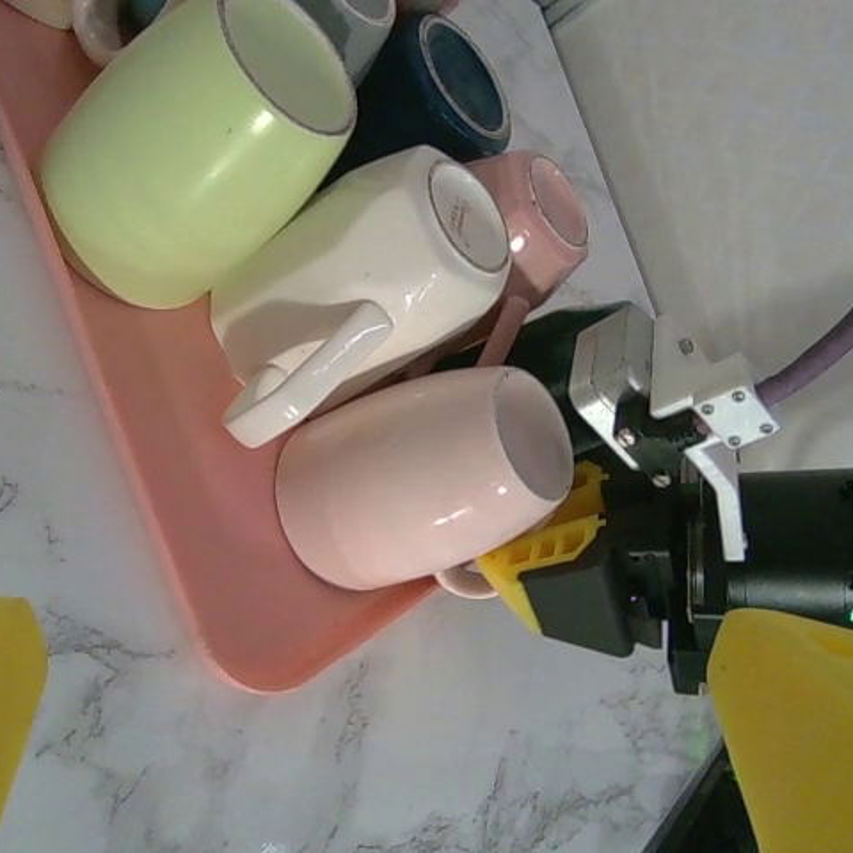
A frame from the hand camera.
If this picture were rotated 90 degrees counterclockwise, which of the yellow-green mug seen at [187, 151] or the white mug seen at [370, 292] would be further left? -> The yellow-green mug.
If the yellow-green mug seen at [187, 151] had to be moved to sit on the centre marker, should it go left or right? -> Right.
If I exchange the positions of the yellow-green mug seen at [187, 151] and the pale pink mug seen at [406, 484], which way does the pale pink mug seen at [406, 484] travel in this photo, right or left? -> Left.
